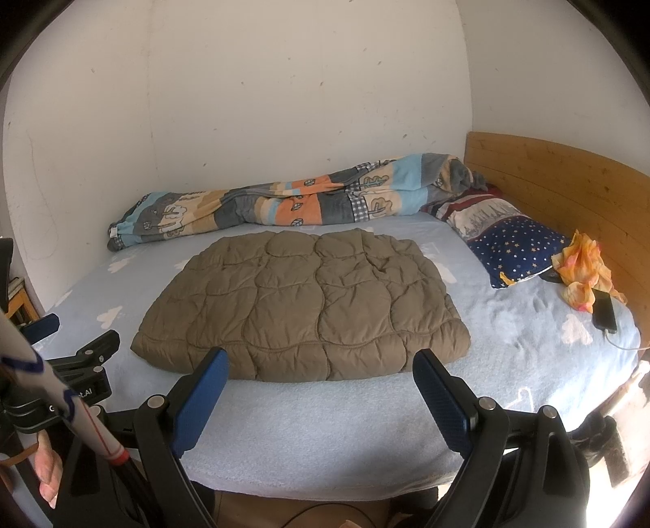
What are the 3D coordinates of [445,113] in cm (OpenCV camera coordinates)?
(71.9, -96.2, 107.8)

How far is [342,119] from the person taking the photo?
3.770 feet

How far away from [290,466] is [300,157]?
136.8 centimetres

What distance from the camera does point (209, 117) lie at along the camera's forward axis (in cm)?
112.2

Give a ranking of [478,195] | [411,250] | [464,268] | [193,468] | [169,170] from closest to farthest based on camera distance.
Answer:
[193,468], [411,250], [464,268], [478,195], [169,170]

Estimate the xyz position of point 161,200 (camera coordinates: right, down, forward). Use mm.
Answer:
(-839, -423, 1077)

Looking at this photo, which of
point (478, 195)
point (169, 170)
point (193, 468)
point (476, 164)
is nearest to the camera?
point (193, 468)

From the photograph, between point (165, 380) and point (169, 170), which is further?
point (169, 170)

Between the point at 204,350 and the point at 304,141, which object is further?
the point at 304,141

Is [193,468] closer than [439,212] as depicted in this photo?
Yes

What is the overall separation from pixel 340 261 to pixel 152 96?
169.4 centimetres

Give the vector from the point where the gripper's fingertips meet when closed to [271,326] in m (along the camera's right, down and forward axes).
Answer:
(-0.065, 0.023, 0.187)

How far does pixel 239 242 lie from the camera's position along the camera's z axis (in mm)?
486

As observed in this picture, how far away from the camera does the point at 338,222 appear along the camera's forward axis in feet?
2.97

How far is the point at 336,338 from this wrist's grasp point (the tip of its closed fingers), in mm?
184

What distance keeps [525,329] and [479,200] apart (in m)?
0.66

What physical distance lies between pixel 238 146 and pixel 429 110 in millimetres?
1108

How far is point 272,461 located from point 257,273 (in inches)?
11.37

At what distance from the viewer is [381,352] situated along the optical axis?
11.77 inches

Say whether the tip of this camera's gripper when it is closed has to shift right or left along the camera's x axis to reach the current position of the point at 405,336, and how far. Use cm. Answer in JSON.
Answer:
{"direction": "right", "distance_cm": 10.8}

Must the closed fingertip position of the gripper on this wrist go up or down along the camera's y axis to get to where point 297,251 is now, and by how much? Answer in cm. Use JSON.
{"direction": "up", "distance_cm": 9.1}

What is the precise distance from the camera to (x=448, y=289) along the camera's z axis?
0.51 meters

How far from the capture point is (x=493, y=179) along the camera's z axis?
95.0 centimetres

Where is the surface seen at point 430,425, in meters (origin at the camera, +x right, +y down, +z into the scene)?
(0.144, 0.190, 0.267)

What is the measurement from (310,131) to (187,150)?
0.75 metres

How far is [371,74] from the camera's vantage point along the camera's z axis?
0.99 metres

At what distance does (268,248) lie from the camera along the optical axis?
468 mm
